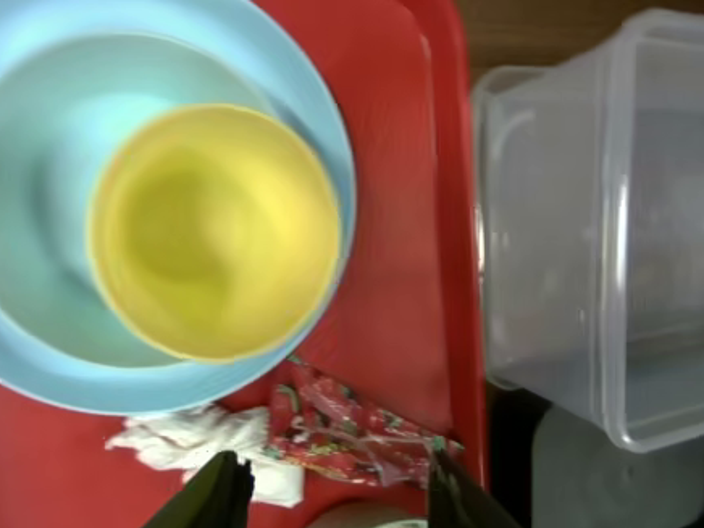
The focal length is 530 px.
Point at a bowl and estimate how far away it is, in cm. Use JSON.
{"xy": [217, 220], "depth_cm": 23.6}
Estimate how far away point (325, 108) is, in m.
0.237
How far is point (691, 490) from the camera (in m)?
0.417
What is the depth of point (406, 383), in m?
0.298
